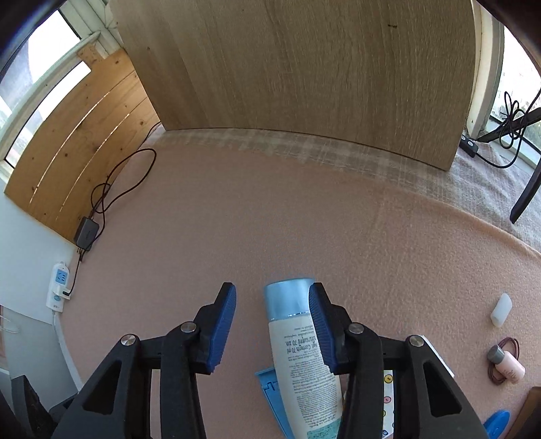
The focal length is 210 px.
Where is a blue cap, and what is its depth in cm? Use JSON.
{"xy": [286, 298], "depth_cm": 14.7}
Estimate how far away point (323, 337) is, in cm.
8.5
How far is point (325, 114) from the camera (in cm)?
21.5
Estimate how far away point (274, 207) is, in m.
0.22
